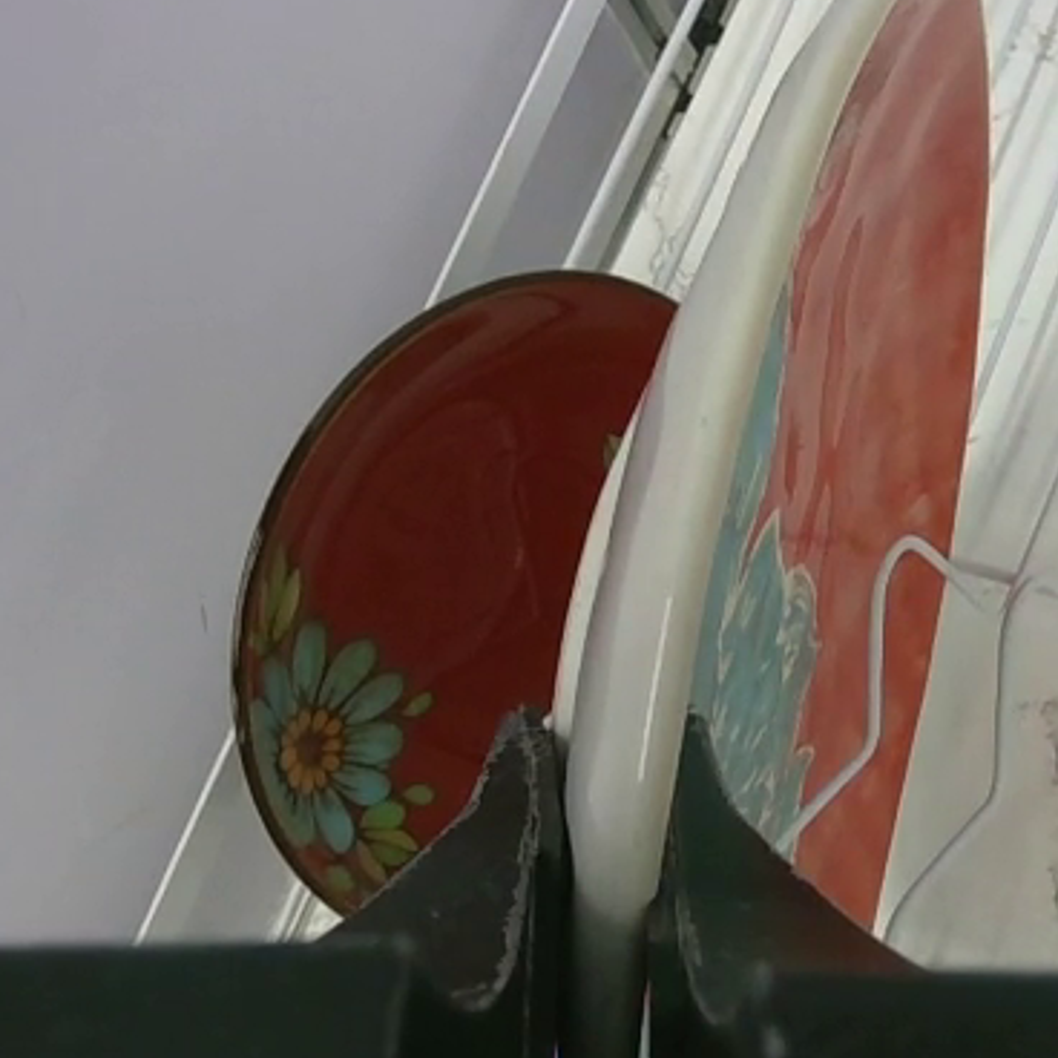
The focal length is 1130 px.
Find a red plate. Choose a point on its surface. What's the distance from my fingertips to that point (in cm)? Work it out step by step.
Where the fingertips would meet: pixel (613, 742), depth ≈ 14.9 cm
Red plate: pixel (438, 541), depth ≈ 24.0 cm
Ahead = object depth − fingertip depth = 24.0 − 14.9 = 9.1 cm
Right of the fingertips ≈ -3.8 cm
Down from the fingertips ≈ -3.1 cm
Distance = √(ahead² + right² + down²) = √(9.1² + (-3.8)² + (-3.1)²) = 10.3 cm
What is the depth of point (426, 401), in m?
0.224
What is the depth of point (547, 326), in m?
0.235
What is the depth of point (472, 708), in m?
0.258
